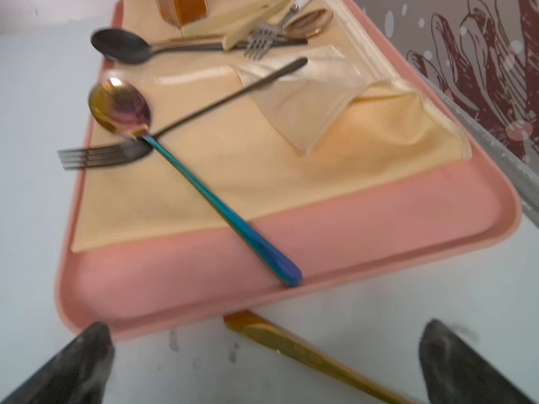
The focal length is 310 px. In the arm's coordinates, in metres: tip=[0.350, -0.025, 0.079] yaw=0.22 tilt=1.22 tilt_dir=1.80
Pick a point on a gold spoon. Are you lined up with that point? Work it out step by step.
Gold spoon: pixel (320, 360)
Where the gripper would land if lowered vertically: (263, 386)
Gap right in the picture ≈ 0.028 m
Gap up in the picture ≈ 0.009 m
Picture right, in the arm's axes = (cos(yaw), sin(yaw)) = (cos(0.22), sin(0.22)) = (0.976, 0.218)
Picture up, in the arm's axes = (-sin(yaw), cos(yaw)) = (-0.218, 0.976)
Move = gap right × picture right + gap up × picture up = 0.028 × (0.976, 0.218) + 0.009 × (-0.218, 0.976) = (0.025, 0.015) m
New position = tip + move = (0.350, -0.025) + (0.025, 0.015) = (0.375, -0.010) m
Distance to move = √(0.025² + 0.015²) = 0.029 m
Lined up (within 0.02 m)? 0.029 ≥ 0.02, so no
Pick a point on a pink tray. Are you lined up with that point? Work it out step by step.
Pink tray: pixel (345, 244)
Where the gripper would land if lowered vertically: (263, 386)
Gap right in the picture ≈ 0.049 m
Gap up in the picture ≈ 0.066 m
Picture right, in the arm's axes = (cos(yaw), sin(yaw)) = (cos(0.22), sin(0.22)) = (0.976, 0.218)
Picture up, in the arm's axes = (-sin(yaw), cos(yaw)) = (-0.218, 0.976)
Move = gap right × picture right + gap up × picture up = 0.049 × (0.976, 0.218) + 0.066 × (-0.218, 0.976) = (0.033, 0.075) m
New position = tip + move = (0.350, -0.025) + (0.033, 0.075) = (0.383, 0.050) m
Distance to move = √(0.033² + 0.075²) = 0.082 m
Lined up (within 0.02 m)? 0.082 ≥ 0.02, so no
